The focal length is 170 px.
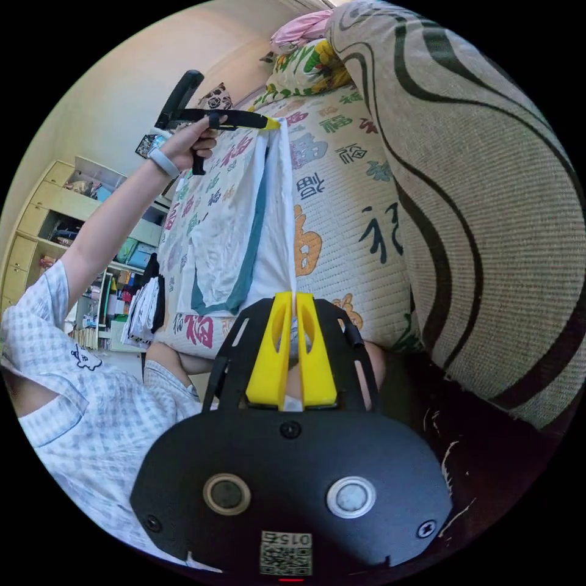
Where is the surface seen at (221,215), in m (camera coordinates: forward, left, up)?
(0.437, 0.209, 0.234)

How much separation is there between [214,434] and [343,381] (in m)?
0.052

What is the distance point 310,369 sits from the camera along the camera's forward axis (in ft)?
0.226

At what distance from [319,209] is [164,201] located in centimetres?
217.1

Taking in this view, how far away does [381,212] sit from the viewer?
8.69 inches

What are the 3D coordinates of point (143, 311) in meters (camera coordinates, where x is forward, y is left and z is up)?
(0.552, 0.630, -0.060)

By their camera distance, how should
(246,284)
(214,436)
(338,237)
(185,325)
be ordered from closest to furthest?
(214,436) < (338,237) < (246,284) < (185,325)

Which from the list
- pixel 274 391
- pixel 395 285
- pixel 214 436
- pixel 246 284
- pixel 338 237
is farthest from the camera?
pixel 246 284

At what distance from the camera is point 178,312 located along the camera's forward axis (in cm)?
49.6

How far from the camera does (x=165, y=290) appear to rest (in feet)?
2.017

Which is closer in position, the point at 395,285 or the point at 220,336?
the point at 395,285

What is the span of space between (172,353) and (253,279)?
0.502 m

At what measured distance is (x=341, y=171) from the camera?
10.73 inches

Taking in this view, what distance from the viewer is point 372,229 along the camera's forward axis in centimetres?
22.5

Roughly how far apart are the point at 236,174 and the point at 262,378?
0.616 metres

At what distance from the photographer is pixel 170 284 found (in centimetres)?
59.2

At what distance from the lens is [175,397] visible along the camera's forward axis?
0.342 m

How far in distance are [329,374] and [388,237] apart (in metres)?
0.219

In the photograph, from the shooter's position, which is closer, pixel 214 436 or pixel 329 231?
pixel 214 436

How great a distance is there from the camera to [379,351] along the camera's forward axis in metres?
0.208

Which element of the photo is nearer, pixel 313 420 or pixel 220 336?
pixel 313 420

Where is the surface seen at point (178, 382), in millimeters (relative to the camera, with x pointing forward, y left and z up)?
(422, 359, -266)

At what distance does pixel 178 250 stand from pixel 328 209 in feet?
2.076
